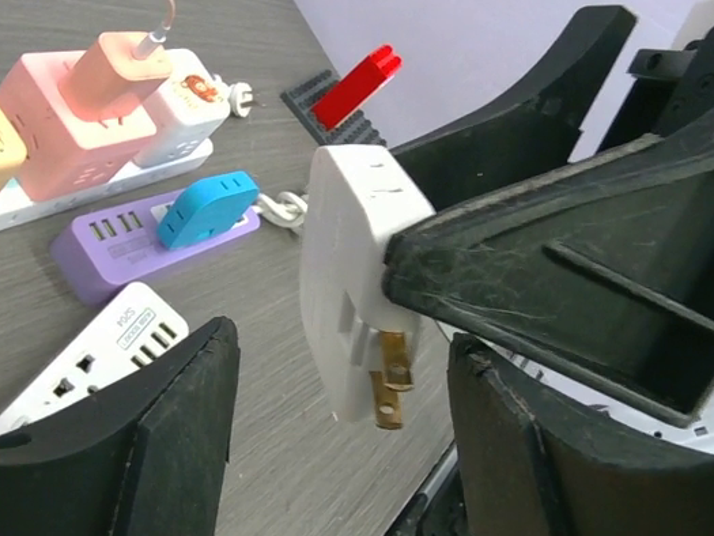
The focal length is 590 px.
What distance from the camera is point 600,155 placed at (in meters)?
0.130

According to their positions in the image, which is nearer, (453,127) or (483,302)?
(483,302)

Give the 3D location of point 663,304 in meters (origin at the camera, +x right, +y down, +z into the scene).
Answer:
(0.069, 0.008, 0.133)

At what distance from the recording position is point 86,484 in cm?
6.2

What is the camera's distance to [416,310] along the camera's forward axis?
0.122 metres

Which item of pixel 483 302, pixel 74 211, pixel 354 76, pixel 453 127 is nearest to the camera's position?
pixel 483 302

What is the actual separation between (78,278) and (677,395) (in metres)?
0.328

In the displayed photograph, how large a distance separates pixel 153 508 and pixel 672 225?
0.119 meters

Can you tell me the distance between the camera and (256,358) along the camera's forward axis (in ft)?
1.461

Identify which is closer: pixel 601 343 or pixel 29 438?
pixel 29 438

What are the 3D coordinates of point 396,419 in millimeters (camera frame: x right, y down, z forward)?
(9, 36, 139)

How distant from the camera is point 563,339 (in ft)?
0.441

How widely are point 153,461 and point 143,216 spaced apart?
0.331m

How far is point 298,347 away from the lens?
1.592 ft

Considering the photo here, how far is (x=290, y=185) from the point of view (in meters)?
0.586

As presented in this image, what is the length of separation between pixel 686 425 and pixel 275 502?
318mm

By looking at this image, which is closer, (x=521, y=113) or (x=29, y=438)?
(x=29, y=438)

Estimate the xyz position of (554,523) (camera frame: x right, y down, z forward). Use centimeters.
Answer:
(2.4, 3.2, 7.2)

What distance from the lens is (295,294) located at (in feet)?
1.689

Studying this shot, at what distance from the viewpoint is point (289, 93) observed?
660mm

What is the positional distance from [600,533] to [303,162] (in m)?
0.588

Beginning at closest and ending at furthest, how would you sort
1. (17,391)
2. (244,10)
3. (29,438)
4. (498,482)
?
1. (29,438)
2. (498,482)
3. (17,391)
4. (244,10)

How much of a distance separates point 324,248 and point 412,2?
28.30 inches
